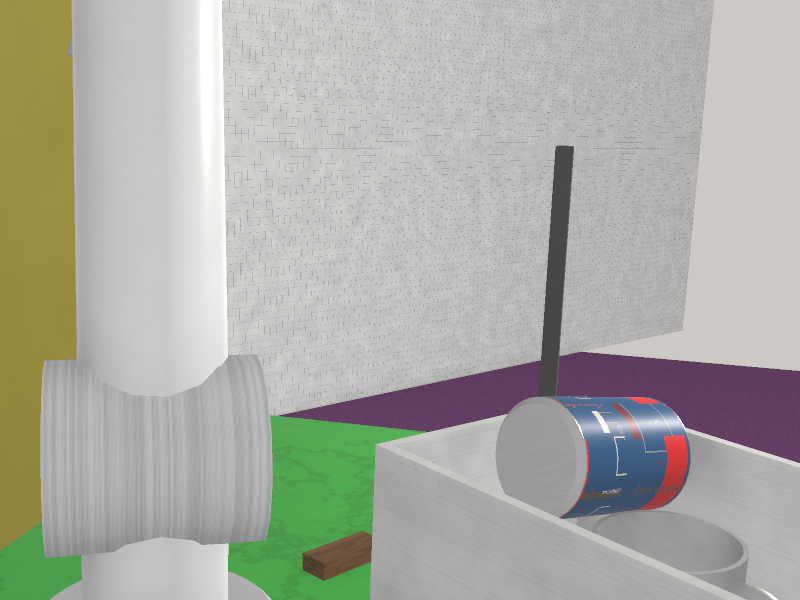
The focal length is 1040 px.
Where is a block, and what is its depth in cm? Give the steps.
Location: (338, 556)
Edges: (333, 542), (344, 572)
Size in the image = sqrt((344 - 333)^2 + (572 - 542)^2) = 32 px
Real size: about 2.4 cm
Depth = focal length * real size / size in the image = 1040 * 2.4 / 32 = 78.0 cm
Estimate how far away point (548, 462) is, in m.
0.614
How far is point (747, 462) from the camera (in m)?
0.666
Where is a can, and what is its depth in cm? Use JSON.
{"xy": [592, 454], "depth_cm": 60.1}
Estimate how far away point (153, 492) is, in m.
0.530
